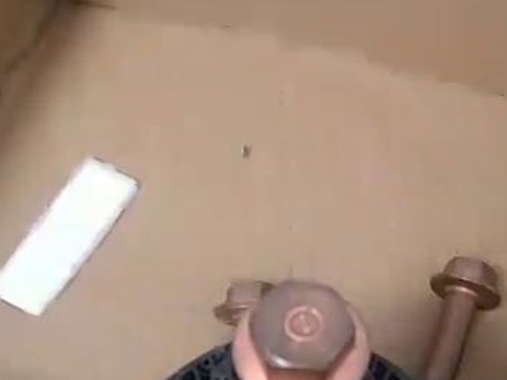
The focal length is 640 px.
Q: how long is the white label at <64, 235>
[centimeters] Round it. Write numbers in words.
A: five centimetres
Q: When you look at this picture and think about how far things are from the camera, which would you say is nearer, the white label at <64, 235> or the copper bolt at <297, 339>?
A: the copper bolt
Q: Quick one: depth of the cardboard box at <292, 126>, in centimeters? Round it. Write numbers in words.
A: twenty-two centimetres
